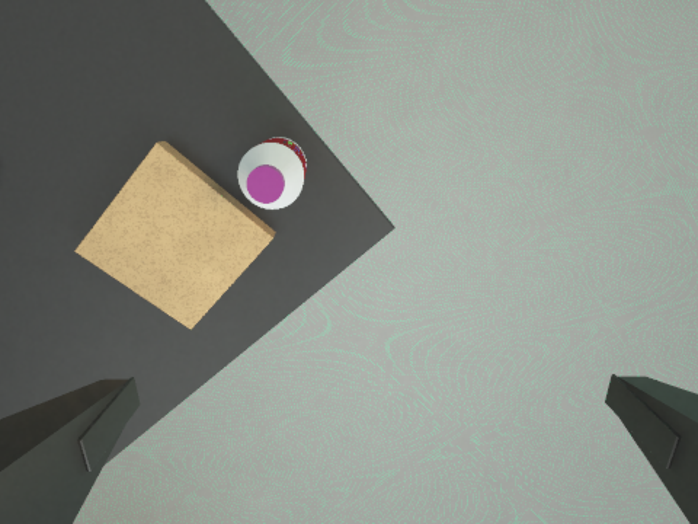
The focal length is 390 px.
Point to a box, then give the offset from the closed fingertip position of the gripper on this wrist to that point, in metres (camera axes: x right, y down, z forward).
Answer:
[175, 236], offset (-0.200, -0.057, 0.352)

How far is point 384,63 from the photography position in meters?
1.245

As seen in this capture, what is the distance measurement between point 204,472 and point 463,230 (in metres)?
1.581

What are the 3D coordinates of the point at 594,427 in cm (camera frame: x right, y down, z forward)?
(117.5, 79.1, 187.4)

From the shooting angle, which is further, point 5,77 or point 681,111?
point 681,111

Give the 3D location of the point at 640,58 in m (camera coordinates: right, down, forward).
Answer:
(0.966, -0.671, 1.295)

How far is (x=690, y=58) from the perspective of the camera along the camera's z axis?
1307mm

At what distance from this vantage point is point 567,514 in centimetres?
208.8

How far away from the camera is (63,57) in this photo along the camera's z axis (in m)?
0.391

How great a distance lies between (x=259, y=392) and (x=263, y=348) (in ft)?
0.719

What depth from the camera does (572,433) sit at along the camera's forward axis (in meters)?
1.878

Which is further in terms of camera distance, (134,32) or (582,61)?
(582,61)

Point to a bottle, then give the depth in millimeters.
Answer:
[269,178], 314 millimeters

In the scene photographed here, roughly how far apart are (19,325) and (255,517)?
1864 mm

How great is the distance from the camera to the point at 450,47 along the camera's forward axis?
124.2 centimetres

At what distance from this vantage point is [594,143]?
4.543 feet

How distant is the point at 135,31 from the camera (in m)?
0.387

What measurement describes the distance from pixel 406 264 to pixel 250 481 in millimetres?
1278

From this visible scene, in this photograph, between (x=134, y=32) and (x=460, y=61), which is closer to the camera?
(x=134, y=32)
